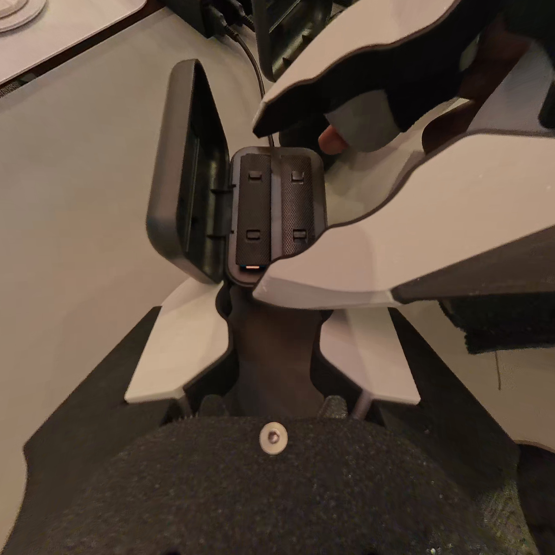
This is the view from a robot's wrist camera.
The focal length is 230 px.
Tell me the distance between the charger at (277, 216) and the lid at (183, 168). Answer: 45mm.
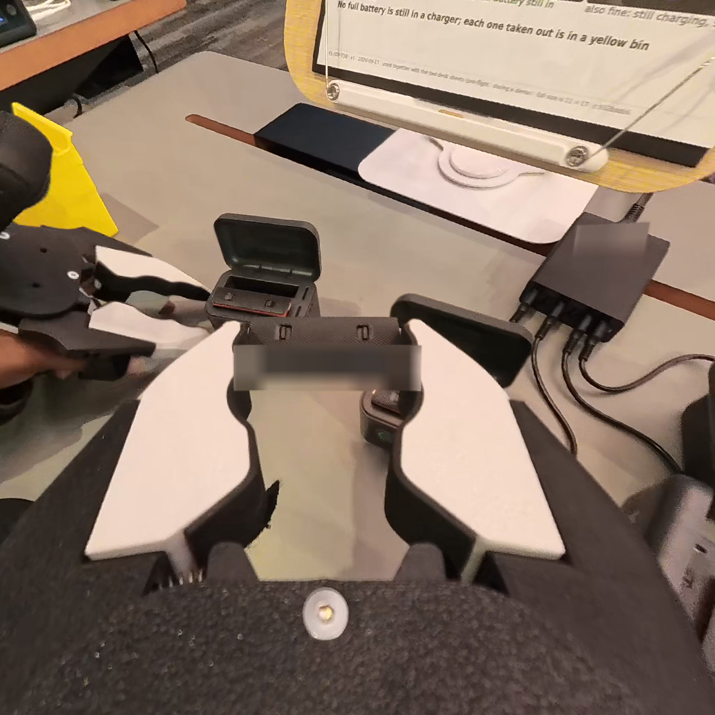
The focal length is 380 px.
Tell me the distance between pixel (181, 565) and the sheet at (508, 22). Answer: 333mm.
